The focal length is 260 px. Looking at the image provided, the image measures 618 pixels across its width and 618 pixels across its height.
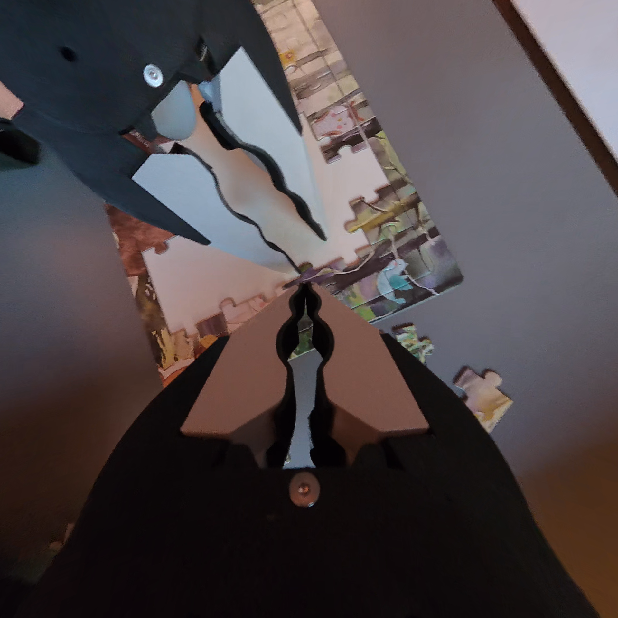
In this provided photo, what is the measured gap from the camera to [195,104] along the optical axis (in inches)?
8.03

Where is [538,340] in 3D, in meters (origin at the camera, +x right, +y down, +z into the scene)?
(0.142, 0.020, 0.160)

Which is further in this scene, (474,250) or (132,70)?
(474,250)

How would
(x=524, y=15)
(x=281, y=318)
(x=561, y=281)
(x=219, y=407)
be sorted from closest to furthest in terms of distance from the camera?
1. (x=219, y=407)
2. (x=281, y=318)
3. (x=561, y=281)
4. (x=524, y=15)

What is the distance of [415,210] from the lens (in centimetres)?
17.8

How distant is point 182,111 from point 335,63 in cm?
14.5

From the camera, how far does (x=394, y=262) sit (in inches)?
6.90

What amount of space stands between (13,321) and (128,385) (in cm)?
11.1

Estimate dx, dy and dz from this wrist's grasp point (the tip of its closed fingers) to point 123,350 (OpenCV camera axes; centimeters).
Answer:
(-13.3, 4.3, 3.5)

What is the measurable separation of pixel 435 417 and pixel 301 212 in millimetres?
130

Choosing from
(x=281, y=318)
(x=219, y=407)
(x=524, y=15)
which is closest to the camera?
(x=219, y=407)

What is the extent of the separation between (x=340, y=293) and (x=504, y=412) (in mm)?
123

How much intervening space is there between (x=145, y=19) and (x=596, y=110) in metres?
0.260

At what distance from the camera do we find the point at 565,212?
0.168 meters

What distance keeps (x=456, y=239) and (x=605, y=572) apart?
0.669 feet

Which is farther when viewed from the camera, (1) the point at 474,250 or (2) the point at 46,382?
(2) the point at 46,382

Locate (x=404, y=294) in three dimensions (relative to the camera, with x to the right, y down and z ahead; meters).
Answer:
(0.063, -0.010, 0.172)

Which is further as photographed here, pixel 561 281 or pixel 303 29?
pixel 303 29

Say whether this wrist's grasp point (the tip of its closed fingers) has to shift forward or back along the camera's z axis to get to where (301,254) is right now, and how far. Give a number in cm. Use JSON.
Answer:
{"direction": "forward", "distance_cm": 2.9}

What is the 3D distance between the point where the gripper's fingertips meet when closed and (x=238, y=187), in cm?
10.1

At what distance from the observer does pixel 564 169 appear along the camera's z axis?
17.1cm

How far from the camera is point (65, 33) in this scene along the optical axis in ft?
0.259

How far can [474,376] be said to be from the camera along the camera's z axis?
0.162m

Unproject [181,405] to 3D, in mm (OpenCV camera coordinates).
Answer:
(-35, 26, 71)

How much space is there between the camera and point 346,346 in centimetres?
9.1

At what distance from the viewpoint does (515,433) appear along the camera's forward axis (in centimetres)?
15.5

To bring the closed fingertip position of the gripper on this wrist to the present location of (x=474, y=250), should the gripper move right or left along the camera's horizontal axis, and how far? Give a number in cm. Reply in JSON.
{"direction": "right", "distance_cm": 11.1}
